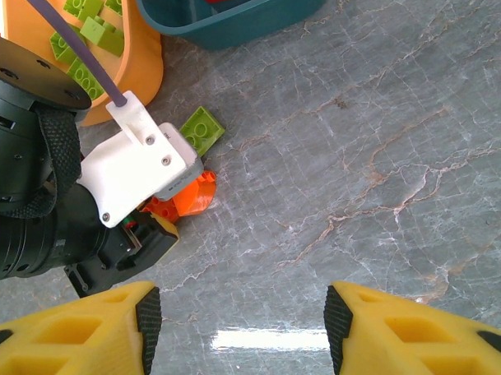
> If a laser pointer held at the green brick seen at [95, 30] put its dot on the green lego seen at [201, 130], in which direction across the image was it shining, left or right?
right
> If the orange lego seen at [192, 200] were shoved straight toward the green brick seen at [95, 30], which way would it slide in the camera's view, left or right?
left
